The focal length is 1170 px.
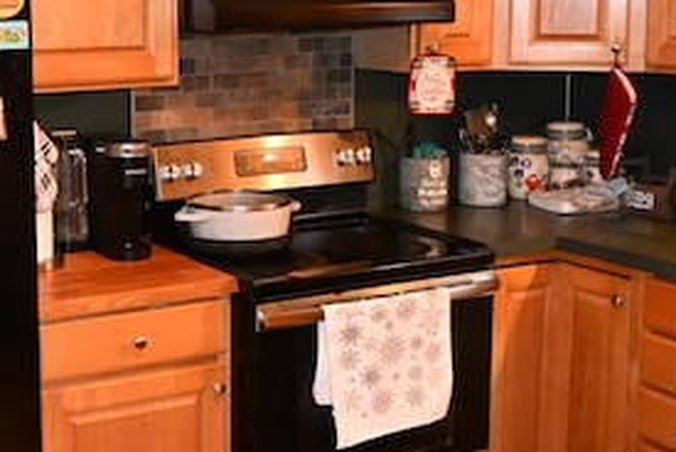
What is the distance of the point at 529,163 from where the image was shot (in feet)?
12.4

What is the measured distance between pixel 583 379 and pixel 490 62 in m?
0.94

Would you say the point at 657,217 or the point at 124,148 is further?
the point at 657,217

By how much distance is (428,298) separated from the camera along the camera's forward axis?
2984mm

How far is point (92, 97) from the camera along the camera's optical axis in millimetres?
3101

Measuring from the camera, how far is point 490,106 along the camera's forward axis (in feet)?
12.6

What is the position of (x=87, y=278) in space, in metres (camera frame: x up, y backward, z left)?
(-0.12, -2.71, 0.59)

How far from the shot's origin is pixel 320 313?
2.80 meters

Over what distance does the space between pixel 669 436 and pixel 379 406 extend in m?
0.76

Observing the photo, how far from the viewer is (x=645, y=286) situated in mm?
3126

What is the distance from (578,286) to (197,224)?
106cm

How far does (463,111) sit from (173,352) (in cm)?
151

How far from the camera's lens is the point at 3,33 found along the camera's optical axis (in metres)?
2.29

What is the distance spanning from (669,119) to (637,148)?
0.48 ft

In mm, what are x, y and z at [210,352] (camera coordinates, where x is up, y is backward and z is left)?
(-299, -2773, 303)

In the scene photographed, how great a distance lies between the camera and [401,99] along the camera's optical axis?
369cm

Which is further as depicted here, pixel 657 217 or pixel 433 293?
pixel 657 217

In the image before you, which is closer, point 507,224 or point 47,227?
point 47,227

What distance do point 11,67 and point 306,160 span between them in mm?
1262

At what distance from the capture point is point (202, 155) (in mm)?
3233

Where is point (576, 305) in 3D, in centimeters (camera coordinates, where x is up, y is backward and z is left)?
(-21, -331, -64)
